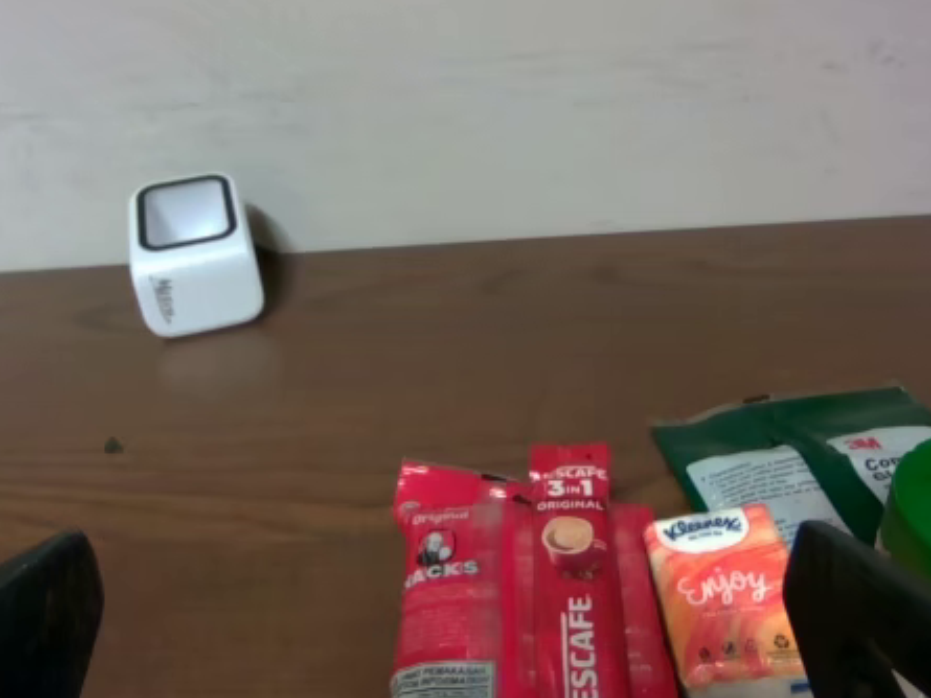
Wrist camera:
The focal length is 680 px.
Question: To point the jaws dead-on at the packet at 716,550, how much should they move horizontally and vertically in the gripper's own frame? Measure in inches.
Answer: 4.3 to the right, then 4.3 down

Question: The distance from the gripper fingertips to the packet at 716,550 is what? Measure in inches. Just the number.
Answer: 8.0

